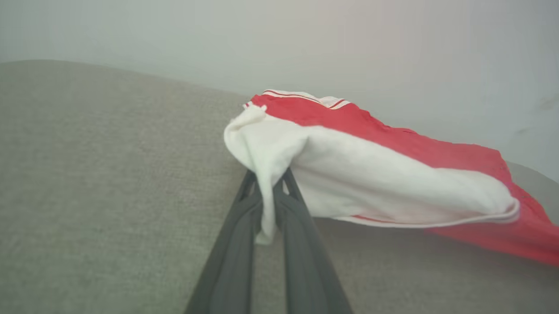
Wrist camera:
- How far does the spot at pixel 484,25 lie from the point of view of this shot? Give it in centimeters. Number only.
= 40.9
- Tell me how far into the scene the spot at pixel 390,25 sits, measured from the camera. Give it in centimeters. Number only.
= 41.3
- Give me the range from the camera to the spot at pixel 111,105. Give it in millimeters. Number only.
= 239
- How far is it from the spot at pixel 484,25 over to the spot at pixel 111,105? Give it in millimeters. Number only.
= 659
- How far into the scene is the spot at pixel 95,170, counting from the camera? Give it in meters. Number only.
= 0.174
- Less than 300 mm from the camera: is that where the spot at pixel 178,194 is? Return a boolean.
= true
